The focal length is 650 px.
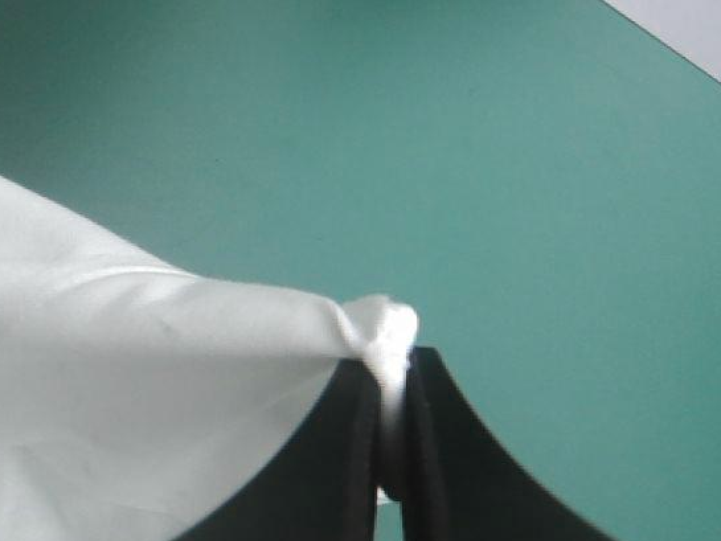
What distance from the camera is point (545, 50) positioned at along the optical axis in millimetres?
444

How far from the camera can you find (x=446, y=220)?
1.284 feet

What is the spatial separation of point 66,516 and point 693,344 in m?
0.382

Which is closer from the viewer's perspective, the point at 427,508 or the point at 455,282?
the point at 427,508

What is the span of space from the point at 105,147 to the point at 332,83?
5.19 inches

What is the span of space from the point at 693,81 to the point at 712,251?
0.136 m

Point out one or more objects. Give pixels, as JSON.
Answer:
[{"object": "white cloth", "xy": [389, 333]}]

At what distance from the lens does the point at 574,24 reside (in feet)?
1.504

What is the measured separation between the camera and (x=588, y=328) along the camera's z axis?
0.412 m

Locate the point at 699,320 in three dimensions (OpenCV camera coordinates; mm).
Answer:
(231, 34, 446)

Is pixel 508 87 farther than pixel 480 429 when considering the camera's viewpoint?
Yes

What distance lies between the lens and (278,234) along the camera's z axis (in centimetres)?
35.1

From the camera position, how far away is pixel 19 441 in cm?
27.4

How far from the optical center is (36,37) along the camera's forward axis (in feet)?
1.066

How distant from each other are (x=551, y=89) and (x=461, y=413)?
0.392m

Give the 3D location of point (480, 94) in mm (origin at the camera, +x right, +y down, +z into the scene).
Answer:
(79, -115, 417)

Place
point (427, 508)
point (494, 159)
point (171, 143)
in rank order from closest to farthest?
point (427, 508) → point (171, 143) → point (494, 159)

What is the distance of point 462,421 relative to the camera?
0.093 metres
